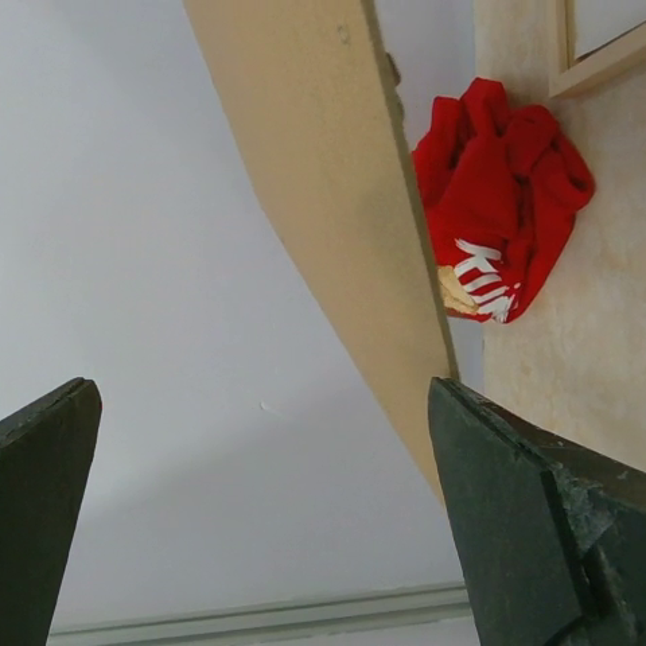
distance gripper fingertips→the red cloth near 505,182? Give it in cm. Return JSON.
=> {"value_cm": 41.5}
